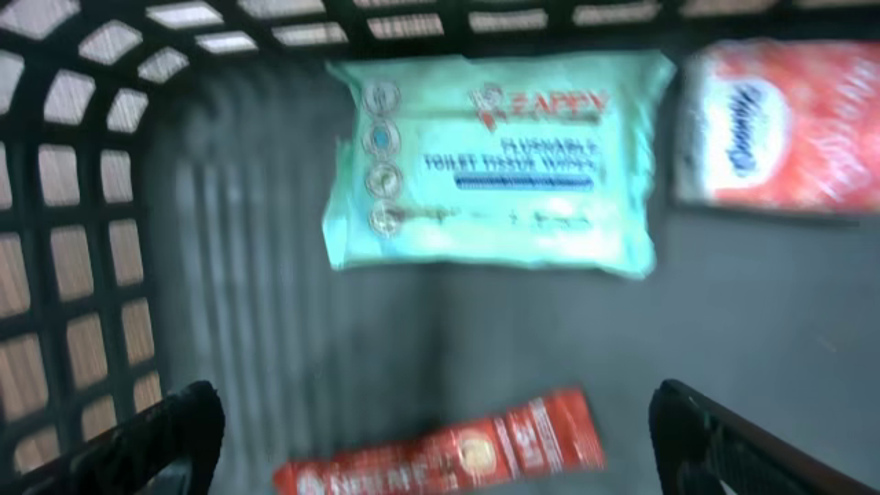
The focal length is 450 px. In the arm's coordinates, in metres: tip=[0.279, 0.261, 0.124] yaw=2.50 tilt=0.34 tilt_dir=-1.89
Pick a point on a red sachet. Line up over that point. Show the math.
Red sachet: pixel (455, 447)
Spot straight below the gripper: (466, 297)
Error right in the image ≈ -0.004 m
Error up in the image ≈ -0.069 m
Image right, in the arm's axes = (cos(yaw), sin(yaw)) = (cos(2.50), sin(2.50)) = (-0.801, 0.598)
Image up, in the arm's axes = (-sin(yaw), cos(yaw)) = (-0.598, -0.801)
Move = error right × image right + error up × image up = -0.004 × (-0.801, 0.598) + (-0.069) × (-0.598, -0.801) = (0.044, 0.053) m
Target = tip + move = (0.279, 0.261) + (0.044, 0.053) = (0.323, 0.314) m
Length of the move = √(0.044² + 0.053²) = 0.069 m
Already lined up (within 0.02 m)? 0.069 ≥ 0.02, so no
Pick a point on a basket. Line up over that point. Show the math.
Basket: pixel (69, 206)
Spot straight below the gripper: (466, 297)
Error right in the image ≈ -0.155 m
Error up in the image ≈ 0.037 m
Image right, in the arm's axes = (cos(yaw), sin(yaw)) = (cos(2.50), sin(2.50)) = (-0.801, 0.598)
Image up, in the arm's axes = (-sin(yaw), cos(yaw)) = (-0.598, -0.801)
Move = error right × image right + error up × image up = -0.155 × (-0.801, 0.598) + 0.037 × (-0.598, -0.801) = (0.102, -0.122) m
Target = tip + move = (0.279, 0.261) + (0.102, -0.122) = (0.381, 0.139) m
Length of the move = √(0.102² + (-0.122)²) = 0.159 m
Already lined up (within 0.02 m)? 0.159 ≥ 0.02, so no
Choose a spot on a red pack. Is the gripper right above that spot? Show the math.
Red pack: pixel (777, 124)
Spot straight below the gripper: (466, 297)
Error right in the image ≈ 0.104 m
Error up in the image ≈ 0.069 m
Image right, in the arm's axes = (cos(yaw), sin(yaw)) = (cos(2.50), sin(2.50)) = (-0.801, 0.598)
Image up, in the arm's axes = (-sin(yaw), cos(yaw)) = (-0.598, -0.801)
Move = error right × image right + error up × image up = 0.104 × (-0.801, 0.598) + 0.069 × (-0.598, -0.801) = (-0.125, 0.007) m
Target = tip + move = (0.279, 0.261) + (-0.125, 0.007) = (0.154, 0.268) m
Length of the move = √((-0.125)² + 0.007²) = 0.125 m
Lined up (within 0.02 m)? 0.125 ≥ 0.02, so no
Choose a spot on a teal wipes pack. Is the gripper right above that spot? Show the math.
Teal wipes pack: pixel (488, 157)
Spot straight below the gripper: (466, 297)
Error right in the image ≈ 0.008 m
Error up in the image ≈ 0.057 m
Image right, in the arm's axes = (cos(yaw), sin(yaw)) = (cos(2.50), sin(2.50)) = (-0.801, 0.598)
Image up, in the arm's axes = (-sin(yaw), cos(yaw)) = (-0.598, -0.801)
Move = error right × image right + error up × image up = 0.008 × (-0.801, 0.598) + 0.057 × (-0.598, -0.801) = (-0.040, -0.041) m
Target = tip + move = (0.279, 0.261) + (-0.040, -0.041) = (0.239, 0.220) m
Length of the move = √((-0.040)² + (-0.041)²) = 0.057 m
Lined up (within 0.02 m)? 0.057 ≥ 0.02, so no
